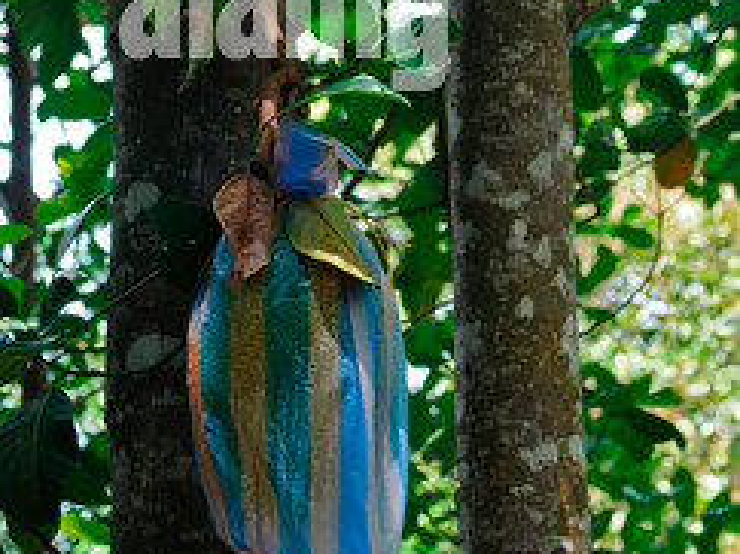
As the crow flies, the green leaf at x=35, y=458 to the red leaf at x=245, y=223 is 0.34 m.
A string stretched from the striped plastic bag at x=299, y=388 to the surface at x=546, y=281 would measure 0.40 m.
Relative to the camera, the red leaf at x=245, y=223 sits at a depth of 2.18 m.
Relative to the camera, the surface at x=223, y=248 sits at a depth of 2.19 m.
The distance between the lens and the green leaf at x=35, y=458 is 2.29 m.
